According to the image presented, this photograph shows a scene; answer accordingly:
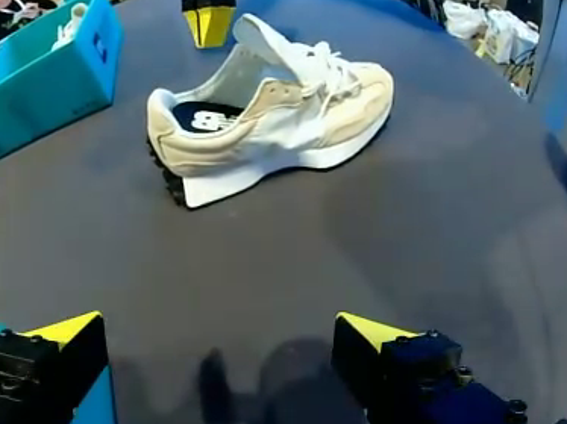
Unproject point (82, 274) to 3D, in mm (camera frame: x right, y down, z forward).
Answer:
(-218, 73, 299)

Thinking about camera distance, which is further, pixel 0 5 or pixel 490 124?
pixel 0 5

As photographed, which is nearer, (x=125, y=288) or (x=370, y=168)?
(x=125, y=288)

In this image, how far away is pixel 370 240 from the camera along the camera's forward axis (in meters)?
0.30

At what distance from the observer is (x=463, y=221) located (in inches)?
11.81

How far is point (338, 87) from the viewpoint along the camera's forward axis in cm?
30.5

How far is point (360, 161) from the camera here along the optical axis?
350mm

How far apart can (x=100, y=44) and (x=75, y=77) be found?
0.12 m

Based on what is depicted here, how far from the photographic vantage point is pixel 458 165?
33.6 cm

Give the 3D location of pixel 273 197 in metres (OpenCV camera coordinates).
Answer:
(-0.010, -0.015, 0.334)

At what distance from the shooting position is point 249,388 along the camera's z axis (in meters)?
0.24

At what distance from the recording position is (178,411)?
226mm

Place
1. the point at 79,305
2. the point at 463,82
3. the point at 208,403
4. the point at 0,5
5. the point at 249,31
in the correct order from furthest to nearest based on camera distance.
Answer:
the point at 0,5, the point at 463,82, the point at 79,305, the point at 249,31, the point at 208,403

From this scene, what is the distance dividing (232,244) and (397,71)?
0.35m

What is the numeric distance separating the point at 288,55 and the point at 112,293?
0.937 ft

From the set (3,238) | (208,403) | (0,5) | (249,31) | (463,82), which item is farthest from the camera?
(0,5)

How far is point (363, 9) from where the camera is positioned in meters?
0.56

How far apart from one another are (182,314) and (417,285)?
217 mm

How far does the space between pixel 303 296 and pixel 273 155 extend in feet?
0.45

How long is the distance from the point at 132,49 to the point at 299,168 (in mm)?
496

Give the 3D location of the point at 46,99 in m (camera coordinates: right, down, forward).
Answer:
(-0.379, -0.186, 0.393)

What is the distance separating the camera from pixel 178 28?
1.936 ft

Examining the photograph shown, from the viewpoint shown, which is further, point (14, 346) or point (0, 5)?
point (0, 5)
